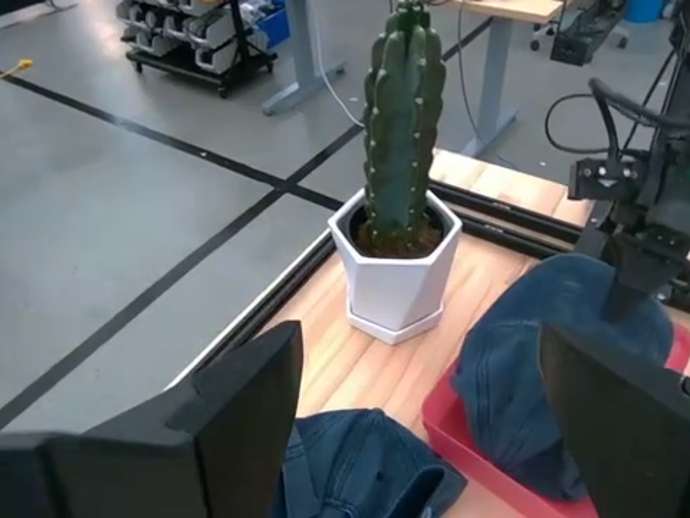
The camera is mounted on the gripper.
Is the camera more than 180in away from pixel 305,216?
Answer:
no
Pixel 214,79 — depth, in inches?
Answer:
Roughly 117.6in.
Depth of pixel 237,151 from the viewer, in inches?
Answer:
It's roughly 101.0in from the lens.
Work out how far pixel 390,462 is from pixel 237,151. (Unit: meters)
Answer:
About 2.335m apart.
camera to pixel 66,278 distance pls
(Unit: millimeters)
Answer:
Close to 1982mm.
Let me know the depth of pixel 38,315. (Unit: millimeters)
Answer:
Roughly 1853mm from the viewpoint.
